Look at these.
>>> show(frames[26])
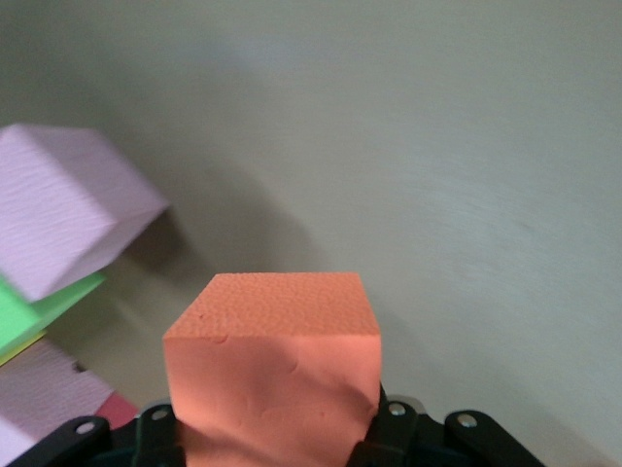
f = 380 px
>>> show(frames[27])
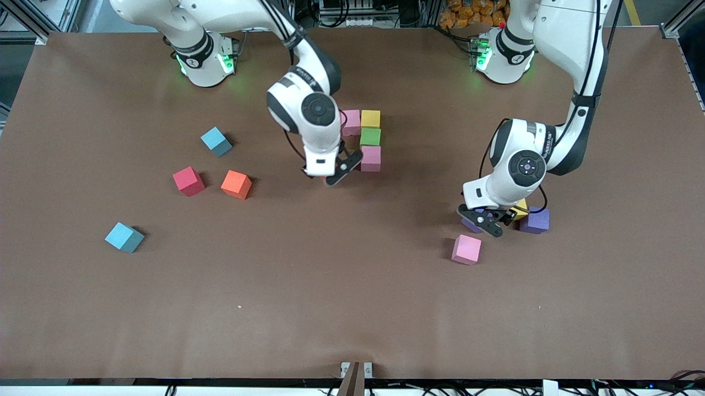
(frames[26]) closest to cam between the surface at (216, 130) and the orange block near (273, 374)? the orange block near (273, 374)
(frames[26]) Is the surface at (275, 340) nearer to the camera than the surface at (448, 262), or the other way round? the surface at (275, 340)
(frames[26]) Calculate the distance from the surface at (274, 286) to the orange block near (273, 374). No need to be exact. 4 cm
